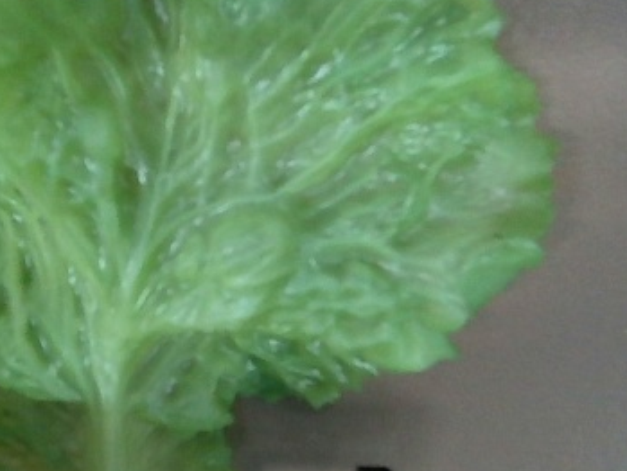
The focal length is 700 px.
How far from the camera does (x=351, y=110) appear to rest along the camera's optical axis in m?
0.112

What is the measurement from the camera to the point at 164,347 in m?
0.126

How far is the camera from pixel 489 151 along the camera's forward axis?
11.8 cm

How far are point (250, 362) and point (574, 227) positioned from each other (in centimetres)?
6.8

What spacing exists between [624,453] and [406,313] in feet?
0.232

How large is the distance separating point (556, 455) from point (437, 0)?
103mm

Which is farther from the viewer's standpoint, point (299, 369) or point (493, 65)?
point (299, 369)

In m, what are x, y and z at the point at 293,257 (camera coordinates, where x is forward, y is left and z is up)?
(0.114, 0.003, -0.004)

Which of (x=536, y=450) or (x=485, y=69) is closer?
(x=485, y=69)

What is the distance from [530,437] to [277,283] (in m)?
0.077

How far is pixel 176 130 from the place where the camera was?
0.109 m

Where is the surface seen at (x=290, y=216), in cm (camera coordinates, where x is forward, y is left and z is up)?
(11.4, 0.4, 0.3)

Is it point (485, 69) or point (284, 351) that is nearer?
point (485, 69)

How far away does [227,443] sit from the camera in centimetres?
15.4

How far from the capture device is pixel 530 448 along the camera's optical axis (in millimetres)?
158

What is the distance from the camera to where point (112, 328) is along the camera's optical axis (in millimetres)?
117

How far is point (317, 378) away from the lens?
0.149m

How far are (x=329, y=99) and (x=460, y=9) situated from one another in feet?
0.078

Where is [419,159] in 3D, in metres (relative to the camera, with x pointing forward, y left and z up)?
(0.119, -0.017, 0.013)

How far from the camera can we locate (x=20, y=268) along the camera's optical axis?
0.127 metres
